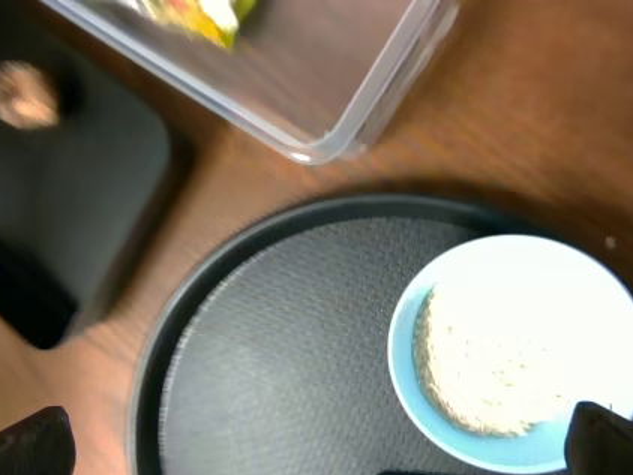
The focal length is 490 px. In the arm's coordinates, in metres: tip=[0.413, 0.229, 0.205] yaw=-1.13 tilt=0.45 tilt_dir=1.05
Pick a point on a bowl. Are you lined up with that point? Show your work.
Bowl: at (561, 306)
Where the gripper would land: (407, 309)
Offset right in the picture: about 0.080 m
Offset up in the picture: about 0.004 m
Picture right, in the arm's axes = (cos(yaw), sin(yaw)) = (cos(-1.13), sin(-1.13)) = (0.427, -0.904)
Picture up, in the arm's axes = (-sin(yaw), cos(yaw)) = (0.904, 0.427)
Move = offset right * picture right + offset up * picture up = 0.080 * (0.427, -0.904) + 0.004 * (0.904, 0.427) = (0.038, -0.071) m
Target = tip + move = (0.413, 0.229) + (0.038, -0.071) = (0.451, 0.158) m
Distance to move = sqrt(0.038^2 + (-0.071)^2) = 0.081 m
Lined up (within 0.02 m)? 0.081 >= 0.02, so no
